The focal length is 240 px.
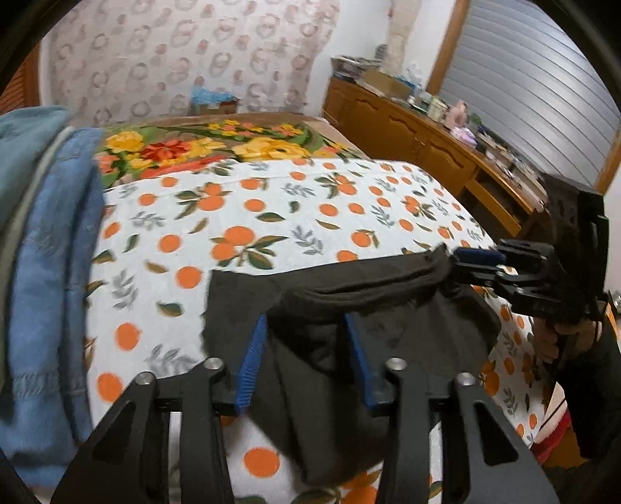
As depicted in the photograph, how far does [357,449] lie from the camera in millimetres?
97

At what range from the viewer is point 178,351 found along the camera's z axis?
12.7 cm

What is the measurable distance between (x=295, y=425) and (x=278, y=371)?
0.033m

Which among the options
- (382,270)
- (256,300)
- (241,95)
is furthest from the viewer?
(241,95)

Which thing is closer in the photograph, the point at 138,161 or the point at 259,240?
the point at 259,240

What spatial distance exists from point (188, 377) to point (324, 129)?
1372 millimetres

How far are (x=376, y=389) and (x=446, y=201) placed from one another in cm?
37.5

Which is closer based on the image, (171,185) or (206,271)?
(206,271)

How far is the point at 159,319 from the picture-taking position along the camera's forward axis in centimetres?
13.6

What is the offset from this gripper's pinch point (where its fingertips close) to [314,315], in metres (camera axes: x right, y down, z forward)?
(0.006, -0.004, 0.003)

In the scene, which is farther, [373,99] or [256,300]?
[373,99]

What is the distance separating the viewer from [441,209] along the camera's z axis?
315mm

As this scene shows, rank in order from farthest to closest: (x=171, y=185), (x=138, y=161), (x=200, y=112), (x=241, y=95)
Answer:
(x=241, y=95) > (x=200, y=112) > (x=138, y=161) > (x=171, y=185)

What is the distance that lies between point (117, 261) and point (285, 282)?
139mm

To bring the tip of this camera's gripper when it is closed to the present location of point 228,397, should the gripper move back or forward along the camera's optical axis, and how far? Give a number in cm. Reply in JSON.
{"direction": "back", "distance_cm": 6.8}

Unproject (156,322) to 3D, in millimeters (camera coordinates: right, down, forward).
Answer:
(-97, 40, 134)

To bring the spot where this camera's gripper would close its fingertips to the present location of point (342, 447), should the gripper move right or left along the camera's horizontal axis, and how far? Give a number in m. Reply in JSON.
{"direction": "right", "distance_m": 0.021}

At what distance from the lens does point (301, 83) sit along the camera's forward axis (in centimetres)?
155.7

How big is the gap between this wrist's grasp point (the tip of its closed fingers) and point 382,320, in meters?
0.055

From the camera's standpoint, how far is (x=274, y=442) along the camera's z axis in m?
0.106

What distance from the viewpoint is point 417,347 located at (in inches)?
5.82

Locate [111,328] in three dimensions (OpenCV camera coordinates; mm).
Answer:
(-130, 46, 120)

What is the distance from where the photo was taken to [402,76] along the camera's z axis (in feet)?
4.413

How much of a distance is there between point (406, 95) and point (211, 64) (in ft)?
4.658

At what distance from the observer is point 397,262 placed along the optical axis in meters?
0.196

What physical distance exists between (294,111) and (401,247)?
1.959 metres

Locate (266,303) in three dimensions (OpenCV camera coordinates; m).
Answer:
(-0.023, 0.027, 0.151)
